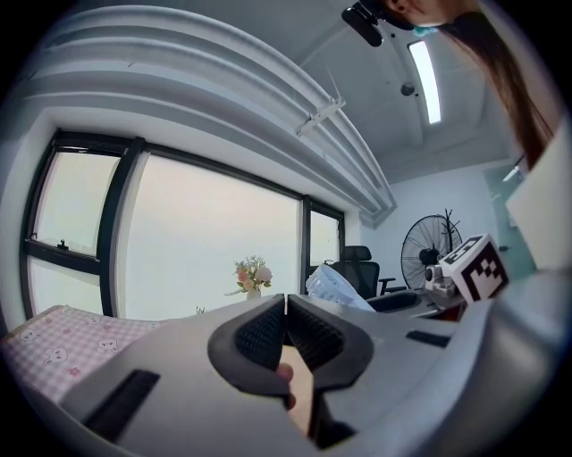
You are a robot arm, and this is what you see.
Prompt: Taking the pale blue fan near 336,288 as the closer one, how much farther is point 215,120? A rough figure will do.
Response: Approx. 55 centimeters

Prompt: Compared with point 276,258, is point 201,211 farther from the camera? Write 1 for yes and 0 for no.
Response: 0

Prompt: Who's closer to the camera, point 270,163 or point 304,228?
Response: Point 270,163

Prompt: Tell me how far into the scene point 247,184 sits, measured from the camera. A rough figure will do.
Response: Approx. 121 centimeters

Prompt: Does point 309,154 sit beyond the 290 centimeters mark from the camera? Write 1 for yes and 0 for no.
Response: 0

